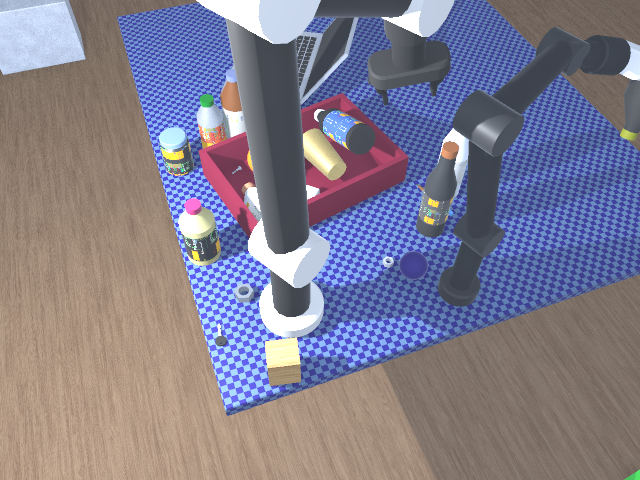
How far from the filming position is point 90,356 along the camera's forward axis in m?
1.792

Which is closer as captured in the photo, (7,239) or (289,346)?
(289,346)

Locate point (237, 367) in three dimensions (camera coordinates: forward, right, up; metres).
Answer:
(1.020, -0.147, -0.228)

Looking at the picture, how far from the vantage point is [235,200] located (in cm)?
116.3

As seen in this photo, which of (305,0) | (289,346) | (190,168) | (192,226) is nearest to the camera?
(305,0)

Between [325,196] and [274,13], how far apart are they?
660 millimetres

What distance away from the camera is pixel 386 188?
1286 millimetres

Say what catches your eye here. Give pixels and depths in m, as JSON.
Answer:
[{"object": "nut", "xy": [244, 297], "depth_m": 1.090}]

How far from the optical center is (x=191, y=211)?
3.445ft

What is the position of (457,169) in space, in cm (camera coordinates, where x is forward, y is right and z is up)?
(119.9, 28.9, 14.8)

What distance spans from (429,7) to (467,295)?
1.792 feet

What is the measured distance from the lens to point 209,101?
1238 millimetres

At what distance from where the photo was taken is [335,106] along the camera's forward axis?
54.37 inches

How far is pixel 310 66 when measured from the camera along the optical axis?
1.546m

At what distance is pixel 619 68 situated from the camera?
1.002 metres

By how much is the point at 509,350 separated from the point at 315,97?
101.0cm

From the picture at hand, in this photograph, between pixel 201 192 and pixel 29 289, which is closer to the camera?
pixel 201 192

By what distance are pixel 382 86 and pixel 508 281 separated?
0.489 meters
